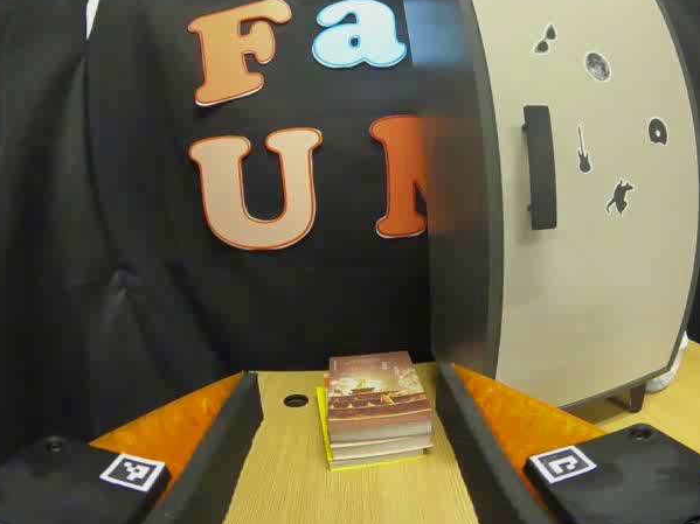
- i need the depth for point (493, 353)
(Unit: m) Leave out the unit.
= 0.418
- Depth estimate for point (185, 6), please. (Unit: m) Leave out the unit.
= 0.714
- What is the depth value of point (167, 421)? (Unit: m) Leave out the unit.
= 0.106
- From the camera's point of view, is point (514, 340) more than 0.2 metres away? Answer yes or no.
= yes
